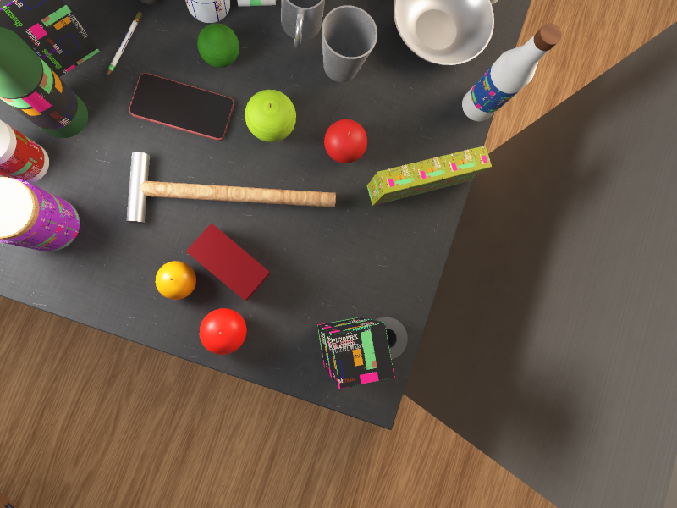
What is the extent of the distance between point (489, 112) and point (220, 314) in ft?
1.844

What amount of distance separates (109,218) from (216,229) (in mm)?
187

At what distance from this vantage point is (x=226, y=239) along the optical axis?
0.709 meters

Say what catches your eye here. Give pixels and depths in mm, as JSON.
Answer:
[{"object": "cup", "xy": [347, 41], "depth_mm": 800}, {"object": "box", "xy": [355, 351], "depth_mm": 582}, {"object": "bottle", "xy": [509, 74], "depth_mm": 698}, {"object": "phone", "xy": [181, 107], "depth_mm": 773}]

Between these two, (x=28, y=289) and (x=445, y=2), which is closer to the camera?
(x=28, y=289)

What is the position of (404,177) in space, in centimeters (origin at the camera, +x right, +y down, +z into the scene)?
(10.3, -11.9, 72.5)

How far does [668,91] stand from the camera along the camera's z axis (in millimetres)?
795

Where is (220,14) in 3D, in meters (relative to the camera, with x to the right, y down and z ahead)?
(-0.199, -0.402, 0.786)

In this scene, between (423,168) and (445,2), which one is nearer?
(423,168)

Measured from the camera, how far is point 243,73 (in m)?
0.801

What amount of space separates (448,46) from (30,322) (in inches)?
57.18

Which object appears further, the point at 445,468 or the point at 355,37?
the point at 445,468

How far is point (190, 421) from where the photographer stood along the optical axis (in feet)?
4.931

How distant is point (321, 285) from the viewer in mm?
781

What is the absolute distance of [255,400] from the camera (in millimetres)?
1535

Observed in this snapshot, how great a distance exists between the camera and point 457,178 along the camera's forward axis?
762 millimetres

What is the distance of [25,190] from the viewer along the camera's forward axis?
0.606 meters

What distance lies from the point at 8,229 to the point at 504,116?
163.2 cm
